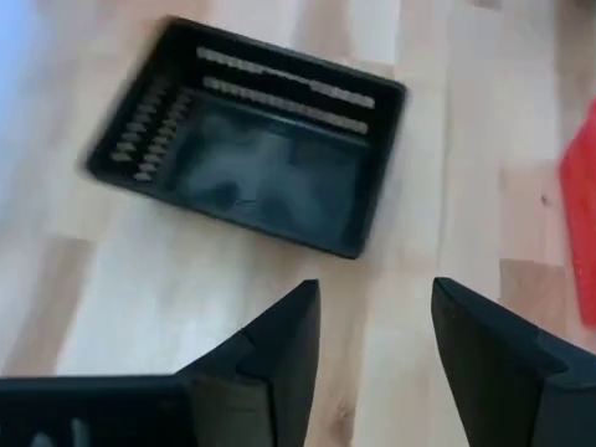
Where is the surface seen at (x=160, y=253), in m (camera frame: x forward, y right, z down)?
(0.267, -0.087, 0.020)

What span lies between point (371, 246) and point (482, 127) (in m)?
0.132

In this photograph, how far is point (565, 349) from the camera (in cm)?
6.2

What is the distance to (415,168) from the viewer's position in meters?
0.287

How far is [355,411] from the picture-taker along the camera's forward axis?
0.766ft

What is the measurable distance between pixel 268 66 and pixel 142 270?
151 millimetres

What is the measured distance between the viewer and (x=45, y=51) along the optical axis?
32.3cm

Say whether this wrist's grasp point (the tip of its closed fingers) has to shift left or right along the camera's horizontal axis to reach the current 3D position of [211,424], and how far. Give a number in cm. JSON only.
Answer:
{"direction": "left", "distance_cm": 3.0}

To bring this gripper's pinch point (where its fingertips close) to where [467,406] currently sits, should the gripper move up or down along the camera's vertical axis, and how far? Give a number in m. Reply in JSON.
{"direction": "down", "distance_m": 0.018}

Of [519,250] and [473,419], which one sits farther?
[519,250]

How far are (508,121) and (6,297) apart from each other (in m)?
0.365

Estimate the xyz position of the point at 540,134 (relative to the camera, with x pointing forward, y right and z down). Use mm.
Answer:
(295, 190, -70)

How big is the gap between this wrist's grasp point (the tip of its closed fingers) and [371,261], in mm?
159

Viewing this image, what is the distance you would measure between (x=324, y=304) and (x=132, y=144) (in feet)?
0.483

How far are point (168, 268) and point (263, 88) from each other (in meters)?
0.134

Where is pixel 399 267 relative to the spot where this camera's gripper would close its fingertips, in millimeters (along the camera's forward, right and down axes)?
(155, 46, 9)

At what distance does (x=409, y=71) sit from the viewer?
1.036ft

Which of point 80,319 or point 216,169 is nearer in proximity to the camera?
point 80,319

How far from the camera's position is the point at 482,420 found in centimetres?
7.4

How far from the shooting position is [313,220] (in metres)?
0.272

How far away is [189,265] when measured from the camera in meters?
0.265

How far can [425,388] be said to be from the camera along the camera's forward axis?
0.777 ft

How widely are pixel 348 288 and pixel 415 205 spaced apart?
0.077 m

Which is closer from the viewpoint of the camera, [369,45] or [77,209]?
[77,209]

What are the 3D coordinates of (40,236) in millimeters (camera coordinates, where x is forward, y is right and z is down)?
(273, -163, 8)

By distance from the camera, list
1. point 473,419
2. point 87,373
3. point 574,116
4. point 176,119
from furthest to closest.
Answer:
point 574,116, point 176,119, point 87,373, point 473,419

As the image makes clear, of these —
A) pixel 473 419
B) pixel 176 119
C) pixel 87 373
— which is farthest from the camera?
pixel 176 119
